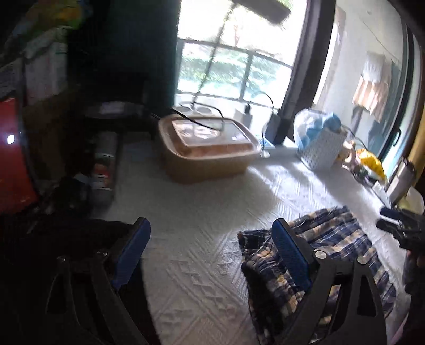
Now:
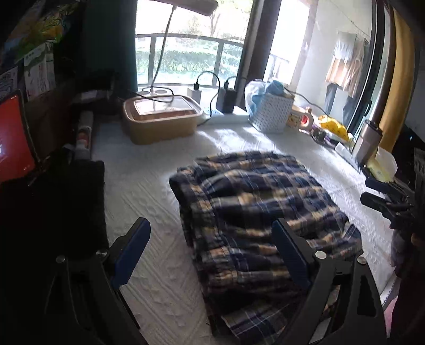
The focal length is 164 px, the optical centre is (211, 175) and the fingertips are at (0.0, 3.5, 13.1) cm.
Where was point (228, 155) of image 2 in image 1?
[302, 220]
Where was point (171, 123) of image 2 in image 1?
[226, 162]
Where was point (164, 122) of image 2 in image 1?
[217, 161]
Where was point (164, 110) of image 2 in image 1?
[214, 142]
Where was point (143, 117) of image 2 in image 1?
[188, 150]
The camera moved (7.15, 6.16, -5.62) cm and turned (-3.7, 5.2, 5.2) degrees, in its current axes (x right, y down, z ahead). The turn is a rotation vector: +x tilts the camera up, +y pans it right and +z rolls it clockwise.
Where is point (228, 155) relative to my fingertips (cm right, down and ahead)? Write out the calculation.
Same point in image 1: (302, 220)
Lens distortion: too large to triangulate
Estimated depth ≈ 23.3 cm
Right of the camera = (x - centre x) · depth / focal length = (228 - 211) · 23.3 / 164 = 2.4 cm
Down from the camera = (y - centre y) · depth / focal length = (155 - 175) · 23.3 / 164 = -2.8 cm
Offset = (right, down, depth) - fingertips = (2.4, -2.8, 23.3) - (0.0, 3.5, 13.1) = (2.4, -6.3, 10.2) cm
If I closed now, would that point be between the fingertips? no
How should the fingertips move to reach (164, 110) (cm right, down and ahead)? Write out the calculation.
Same point in image 1: (214, 142)
Lens distortion: too large to triangulate
Estimated depth ≈ 29.0 cm
Right of the camera ≈ -9.1 cm
Down from the camera ≈ -12.6 cm
Offset = (right, down, depth) - fingertips = (-9.1, -12.6, 29.0) - (0.0, 3.5, 13.1) = (-9.1, -16.1, 15.9) cm
If I closed now, would that point be between the fingertips? no
